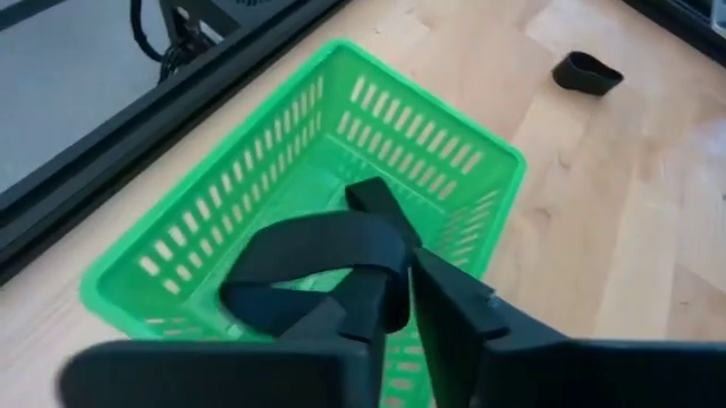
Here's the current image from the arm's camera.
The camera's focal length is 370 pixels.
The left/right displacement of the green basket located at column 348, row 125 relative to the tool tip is 2.0 cm left.
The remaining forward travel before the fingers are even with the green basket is 11.6 cm.
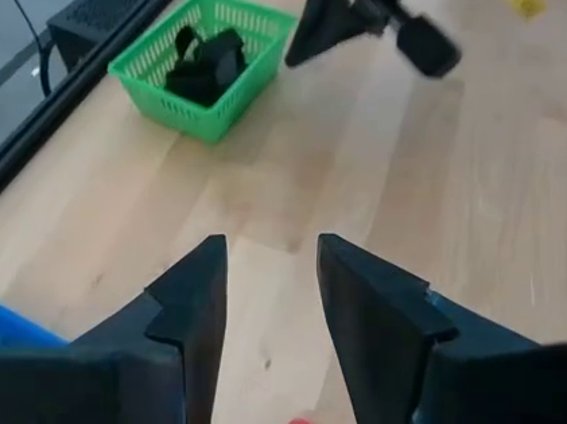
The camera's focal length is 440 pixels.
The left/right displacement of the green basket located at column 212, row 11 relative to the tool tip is 3.3 cm left.
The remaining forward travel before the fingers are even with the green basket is 39.9 cm.
